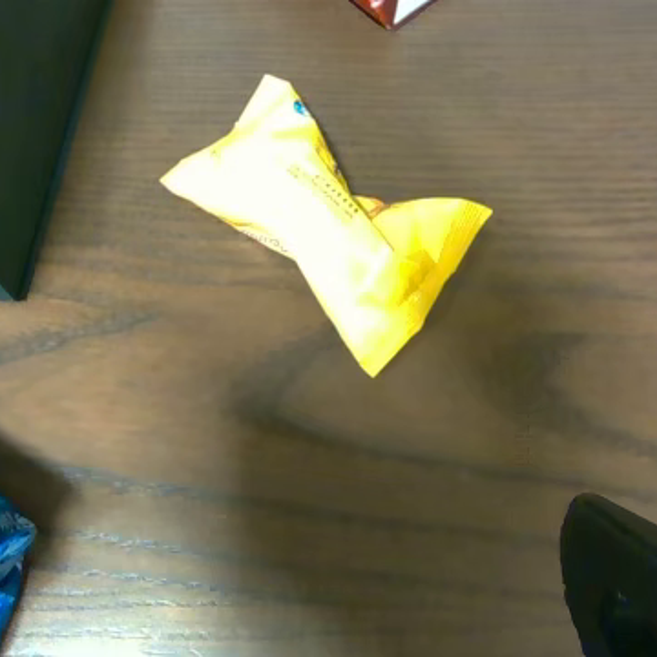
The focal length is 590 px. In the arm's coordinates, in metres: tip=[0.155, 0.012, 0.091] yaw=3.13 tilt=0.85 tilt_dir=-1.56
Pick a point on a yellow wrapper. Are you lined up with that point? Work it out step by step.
Yellow wrapper: at (375, 252)
Spot straight below the gripper: (271, 567)
Offset right in the picture ≈ 0.032 m
Offset up in the picture ≈ 0.090 m
Picture right, in the arm's axes = (cos(yaw), sin(yaw)) = (cos(3.13), sin(3.13)) = (-1.000, 0.012)
Picture up, in the arm's axes = (-sin(yaw), cos(yaw)) = (-0.012, -1.000)
Move = offset right · picture right + offset up · picture up = 0.032 · (-1.000, 0.012) + 0.090 · (-0.012, -1.000) = (-0.033, -0.090) m
New position = tip + move = (0.155, 0.012) + (-0.033, -0.090) = (0.122, -0.078) m
Length of the move = √((-0.033)² + (-0.090)²) = 0.096 m
Lined up (within 0.02 m)? 0.096 ≥ 0.02, so no
